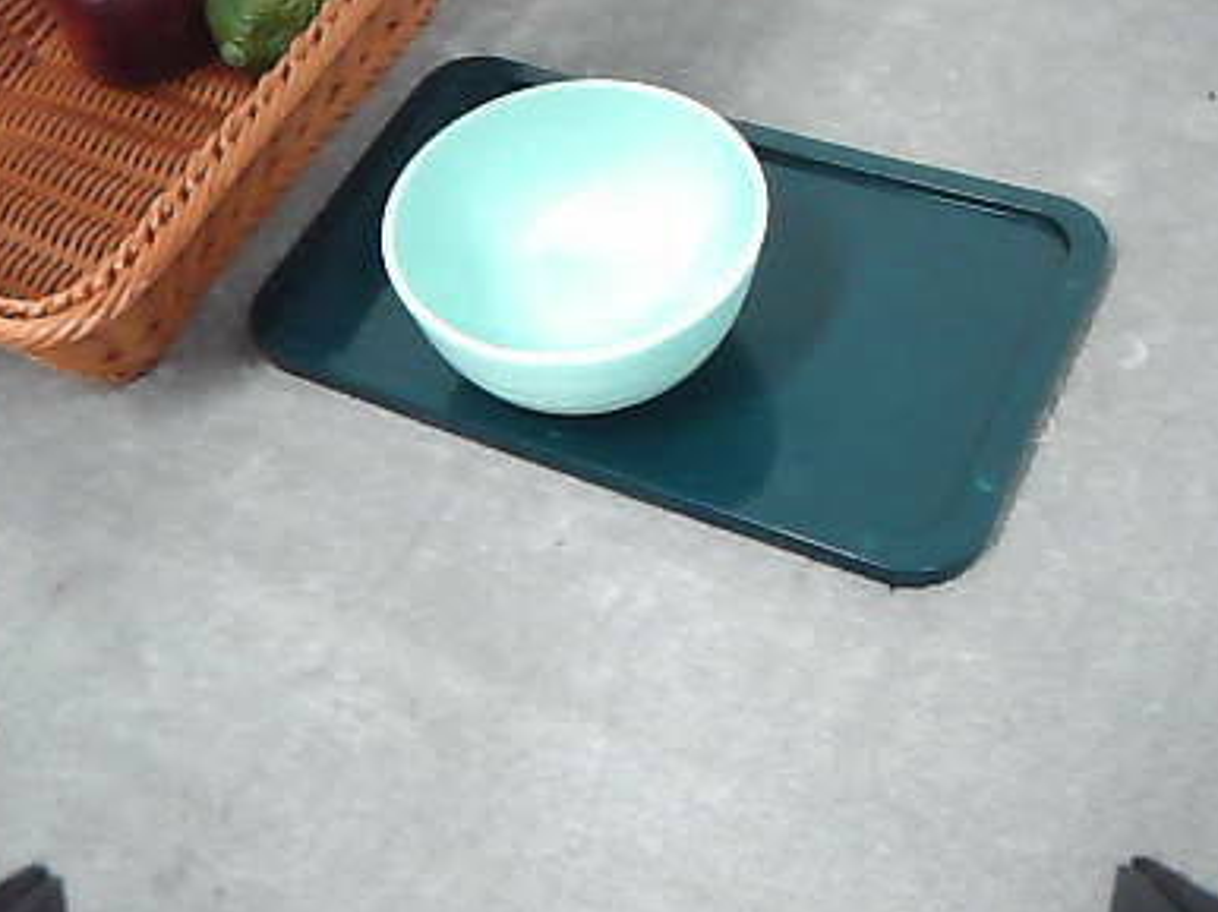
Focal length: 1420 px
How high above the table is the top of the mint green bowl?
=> Its top is 0.06 meters up.
